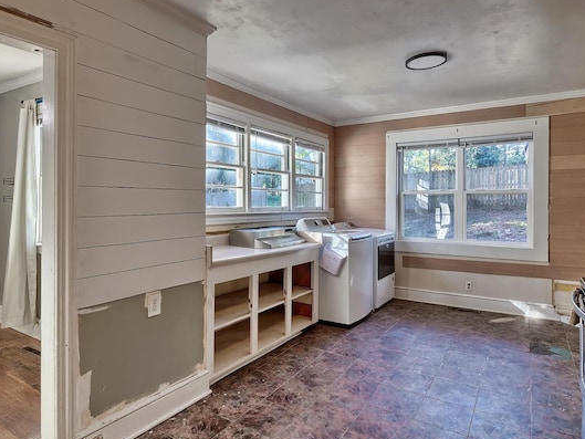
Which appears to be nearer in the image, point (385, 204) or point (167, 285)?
point (167, 285)

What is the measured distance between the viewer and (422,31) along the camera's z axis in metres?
2.39

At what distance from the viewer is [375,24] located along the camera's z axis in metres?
2.31

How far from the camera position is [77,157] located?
5.67ft

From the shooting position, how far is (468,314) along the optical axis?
410cm

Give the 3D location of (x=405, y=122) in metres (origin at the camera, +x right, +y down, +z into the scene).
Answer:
(1.46, -1.26, 4.65)

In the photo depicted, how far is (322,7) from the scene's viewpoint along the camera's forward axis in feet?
6.93

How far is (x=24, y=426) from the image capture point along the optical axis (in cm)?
212

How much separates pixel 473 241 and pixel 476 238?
0.16 feet

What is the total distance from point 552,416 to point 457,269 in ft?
7.75

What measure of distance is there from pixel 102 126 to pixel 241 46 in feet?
4.30

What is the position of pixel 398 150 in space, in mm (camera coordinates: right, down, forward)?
(1396, -903, 4738)

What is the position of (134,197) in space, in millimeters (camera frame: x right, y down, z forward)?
(-852, -121, 1974)

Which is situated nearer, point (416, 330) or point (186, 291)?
point (186, 291)

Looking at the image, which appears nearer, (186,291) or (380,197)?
(186,291)

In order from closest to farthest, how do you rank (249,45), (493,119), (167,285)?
(167,285) → (249,45) → (493,119)

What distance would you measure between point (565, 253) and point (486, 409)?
2.46 m

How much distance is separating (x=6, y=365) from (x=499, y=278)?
188 inches

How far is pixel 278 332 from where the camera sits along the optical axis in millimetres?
3347

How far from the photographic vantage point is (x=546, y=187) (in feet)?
12.6

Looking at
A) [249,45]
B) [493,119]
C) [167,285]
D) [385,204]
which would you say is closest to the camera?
[167,285]

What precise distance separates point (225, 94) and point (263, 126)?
0.60m

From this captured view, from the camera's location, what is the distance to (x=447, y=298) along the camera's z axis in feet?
14.6
